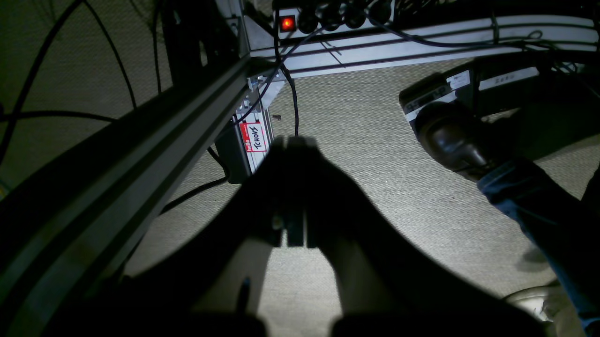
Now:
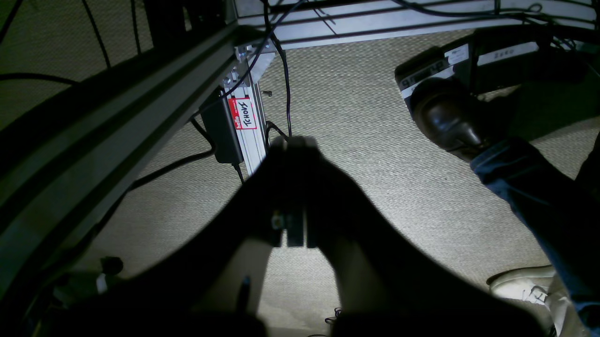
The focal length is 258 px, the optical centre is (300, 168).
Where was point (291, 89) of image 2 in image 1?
[300, 113]
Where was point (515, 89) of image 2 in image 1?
[518, 110]
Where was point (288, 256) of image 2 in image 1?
[296, 274]
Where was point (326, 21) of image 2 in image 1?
[332, 52]
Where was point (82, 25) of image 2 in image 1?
[106, 56]
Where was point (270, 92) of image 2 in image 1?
[279, 116]
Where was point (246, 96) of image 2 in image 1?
[257, 121]
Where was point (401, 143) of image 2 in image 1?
[407, 163]
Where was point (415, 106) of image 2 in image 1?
[420, 129]
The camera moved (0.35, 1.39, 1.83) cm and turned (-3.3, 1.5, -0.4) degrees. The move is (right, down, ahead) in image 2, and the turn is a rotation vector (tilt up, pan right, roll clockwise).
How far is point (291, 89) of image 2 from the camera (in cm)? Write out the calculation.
Same point in image 1: (300, 113)
Lens distortion: small
With the camera's turn undone = (300, 113) rotated by (3.3, -1.5, 0.4) degrees = (294, 97)
Shift in y = 97 - 89 = 8 px, too small to triangulate
Estimated depth ≈ 56.7 cm
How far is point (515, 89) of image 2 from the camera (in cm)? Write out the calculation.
Same point in image 1: (518, 110)
Lens distortion: small
With the camera's turn undone = (518, 110) rotated by (3.3, -1.5, 0.4) degrees = (510, 97)
Shift in y = 97 - 89 = 8 px, too small to triangulate
Estimated depth ≈ 52.8 cm
